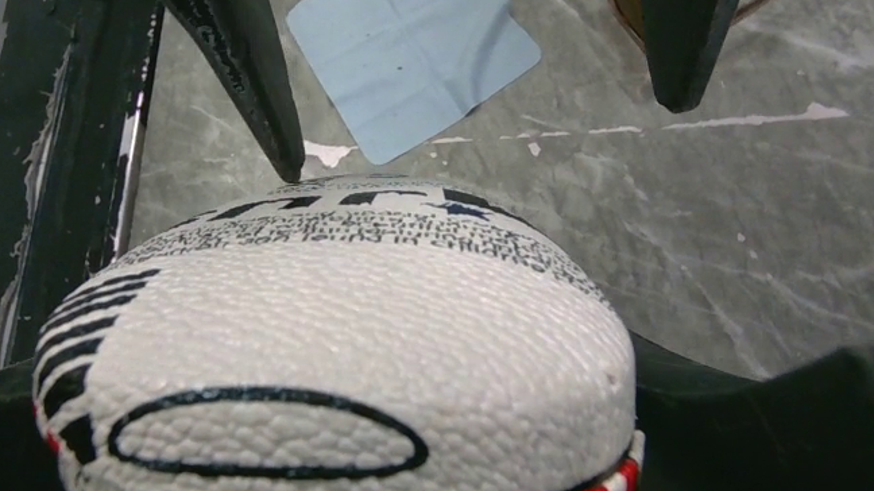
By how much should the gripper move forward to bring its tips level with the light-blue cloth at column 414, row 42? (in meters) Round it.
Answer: 0.25
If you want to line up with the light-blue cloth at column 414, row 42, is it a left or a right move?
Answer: right
